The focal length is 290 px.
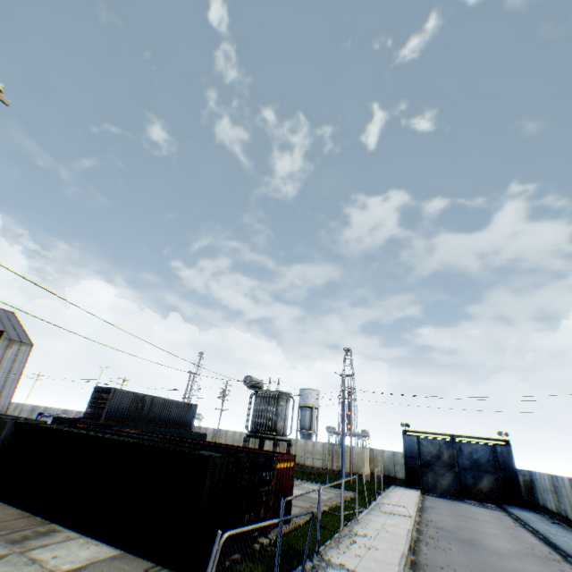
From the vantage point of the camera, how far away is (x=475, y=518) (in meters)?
21.9

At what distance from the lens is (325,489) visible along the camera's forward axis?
2530 cm

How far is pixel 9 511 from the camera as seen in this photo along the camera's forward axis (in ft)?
37.3

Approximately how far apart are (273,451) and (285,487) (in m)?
2.12

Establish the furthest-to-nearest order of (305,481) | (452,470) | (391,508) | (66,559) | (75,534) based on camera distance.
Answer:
(452,470) → (305,481) → (391,508) → (75,534) → (66,559)

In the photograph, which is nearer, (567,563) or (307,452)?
(567,563)

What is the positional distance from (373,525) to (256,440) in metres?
26.8

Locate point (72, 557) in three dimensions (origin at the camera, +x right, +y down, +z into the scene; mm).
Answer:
(-6335, 8062, 8500)

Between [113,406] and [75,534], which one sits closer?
[75,534]

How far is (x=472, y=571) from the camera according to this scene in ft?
38.3

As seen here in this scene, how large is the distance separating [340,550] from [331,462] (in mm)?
25834

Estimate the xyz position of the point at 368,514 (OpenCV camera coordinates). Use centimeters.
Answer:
(525, 1451, 1817)

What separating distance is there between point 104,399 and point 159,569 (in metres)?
22.1

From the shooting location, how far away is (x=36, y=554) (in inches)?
331

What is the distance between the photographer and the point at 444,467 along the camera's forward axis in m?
33.0

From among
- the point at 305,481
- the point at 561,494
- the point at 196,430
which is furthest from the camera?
the point at 196,430

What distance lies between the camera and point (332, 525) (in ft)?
47.7

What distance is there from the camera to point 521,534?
61.3ft

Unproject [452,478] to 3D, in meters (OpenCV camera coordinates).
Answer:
(18.85, 21.78, 32.34)

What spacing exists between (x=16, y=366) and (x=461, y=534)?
52.5m

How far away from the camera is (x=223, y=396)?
1555 inches

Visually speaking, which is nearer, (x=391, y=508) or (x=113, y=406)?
(x=391, y=508)

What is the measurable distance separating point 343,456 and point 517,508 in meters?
18.0
